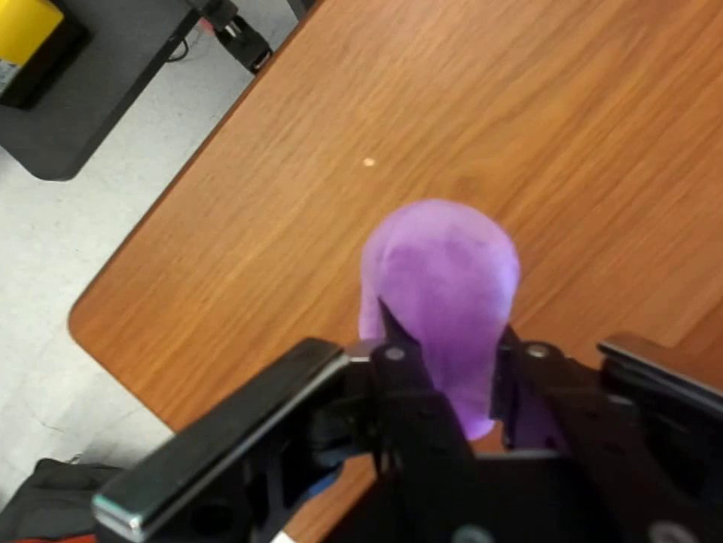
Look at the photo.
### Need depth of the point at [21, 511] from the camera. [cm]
90.1

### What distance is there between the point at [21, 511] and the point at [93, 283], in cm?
81.4

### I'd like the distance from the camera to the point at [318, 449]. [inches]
4.0

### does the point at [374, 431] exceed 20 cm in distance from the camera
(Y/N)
N

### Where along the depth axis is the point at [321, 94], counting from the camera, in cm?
30.0

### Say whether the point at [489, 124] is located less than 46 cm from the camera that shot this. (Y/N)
Y

